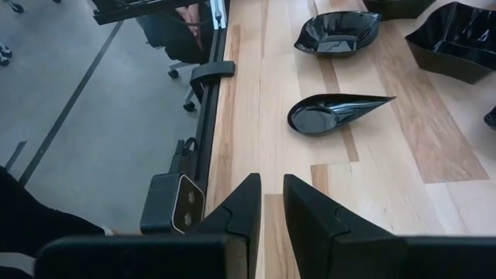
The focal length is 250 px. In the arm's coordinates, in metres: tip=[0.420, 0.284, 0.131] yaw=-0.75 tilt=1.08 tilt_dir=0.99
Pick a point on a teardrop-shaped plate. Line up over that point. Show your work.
Teardrop-shaped plate: at (322, 111)
Going straight down, the gripper lands at: (305, 257)
Offset right in the picture ≈ 0.038 m
Offset up in the picture ≈ 0.132 m
Picture right, in the arm's axes = (cos(yaw), sin(yaw)) = (cos(-0.75), sin(-0.75)) = (0.732, -0.682)
Picture up, in the arm's axes = (-sin(yaw), cos(yaw)) = (0.682, 0.732)
Move = offset right × picture right + offset up × picture up = 0.038 × (0.732, -0.682) + 0.132 × (0.682, 0.732) = (0.118, 0.071) m
New position = tip + move = (0.420, 0.284) + (0.118, 0.071) = (0.538, 0.355) m
Length of the move = √(0.118² + 0.071²) = 0.138 m
Lined up before the move (within 0.02 m)? 0.138 ≥ 0.02, so no
